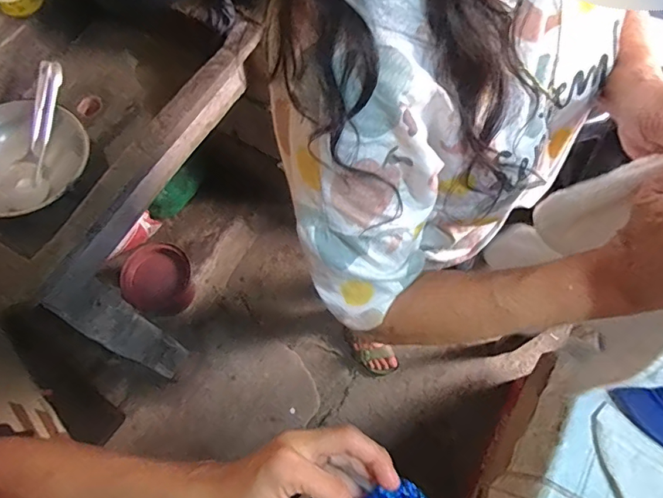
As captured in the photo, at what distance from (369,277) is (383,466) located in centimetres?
15.0

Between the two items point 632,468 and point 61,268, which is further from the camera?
point 61,268

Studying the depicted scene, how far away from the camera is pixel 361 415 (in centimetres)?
141.7

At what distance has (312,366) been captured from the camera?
1.465 meters

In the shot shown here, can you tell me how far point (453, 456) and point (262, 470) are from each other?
1.236m

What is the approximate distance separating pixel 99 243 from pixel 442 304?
721 mm

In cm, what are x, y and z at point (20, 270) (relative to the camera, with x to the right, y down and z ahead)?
(-53.1, 3.6, 75.0)

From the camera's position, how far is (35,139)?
97.4 cm

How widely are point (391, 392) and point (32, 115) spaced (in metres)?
1.223

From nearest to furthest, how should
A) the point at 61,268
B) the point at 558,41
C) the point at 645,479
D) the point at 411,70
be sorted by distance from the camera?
the point at 411,70, the point at 558,41, the point at 645,479, the point at 61,268

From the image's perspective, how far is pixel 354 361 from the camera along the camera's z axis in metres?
1.449

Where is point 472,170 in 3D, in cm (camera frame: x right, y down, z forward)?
(11.6, -6.5, 39.5)

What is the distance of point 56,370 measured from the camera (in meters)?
1.352

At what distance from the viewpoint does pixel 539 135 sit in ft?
1.379

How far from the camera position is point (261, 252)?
1602 mm

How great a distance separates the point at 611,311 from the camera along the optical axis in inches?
14.18

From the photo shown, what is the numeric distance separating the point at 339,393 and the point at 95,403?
2.552ft

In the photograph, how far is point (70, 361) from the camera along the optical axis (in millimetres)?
1361

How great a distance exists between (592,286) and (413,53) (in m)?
0.216

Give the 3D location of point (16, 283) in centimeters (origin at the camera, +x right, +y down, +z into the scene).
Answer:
(-52.9, 5.7, 73.9)

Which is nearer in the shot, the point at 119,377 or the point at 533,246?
the point at 533,246

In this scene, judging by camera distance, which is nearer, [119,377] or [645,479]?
[645,479]

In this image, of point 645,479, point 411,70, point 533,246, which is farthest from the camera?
point 645,479
